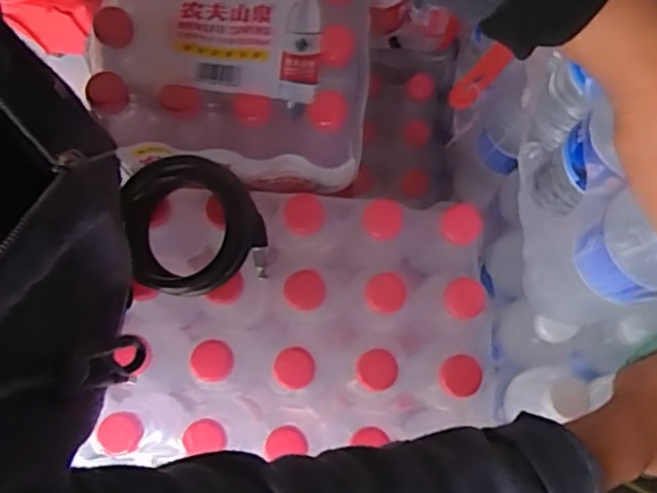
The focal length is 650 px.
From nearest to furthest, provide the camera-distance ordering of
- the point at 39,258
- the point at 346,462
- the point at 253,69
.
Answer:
the point at 39,258 < the point at 346,462 < the point at 253,69

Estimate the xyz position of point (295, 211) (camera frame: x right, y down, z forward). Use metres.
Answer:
(-0.025, -0.027, 0.506)

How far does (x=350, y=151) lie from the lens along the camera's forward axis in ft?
1.921

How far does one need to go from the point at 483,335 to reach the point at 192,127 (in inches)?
12.25

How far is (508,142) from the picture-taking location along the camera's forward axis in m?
0.585

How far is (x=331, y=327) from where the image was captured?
58.3cm

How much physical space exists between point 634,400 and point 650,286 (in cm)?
12.5

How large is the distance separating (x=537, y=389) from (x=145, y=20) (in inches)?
18.02

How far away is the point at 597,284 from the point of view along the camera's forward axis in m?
0.380

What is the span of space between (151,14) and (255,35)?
0.324 ft

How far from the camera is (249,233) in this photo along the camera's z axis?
1.608 feet

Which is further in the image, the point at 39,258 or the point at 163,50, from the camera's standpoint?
the point at 163,50

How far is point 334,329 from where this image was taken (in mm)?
583

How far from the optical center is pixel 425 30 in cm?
74.7

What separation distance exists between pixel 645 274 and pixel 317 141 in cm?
32.4

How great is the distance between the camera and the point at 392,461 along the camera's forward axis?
36.7 cm

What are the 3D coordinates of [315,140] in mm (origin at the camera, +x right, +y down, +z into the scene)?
(-11, -95, 586)

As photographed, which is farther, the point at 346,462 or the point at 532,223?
the point at 532,223

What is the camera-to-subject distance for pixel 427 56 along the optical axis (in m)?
0.895

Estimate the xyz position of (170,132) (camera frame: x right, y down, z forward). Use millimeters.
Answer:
(-141, -101, 580)

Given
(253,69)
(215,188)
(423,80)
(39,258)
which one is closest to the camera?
(39,258)

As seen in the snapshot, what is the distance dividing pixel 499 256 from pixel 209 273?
25.9 cm
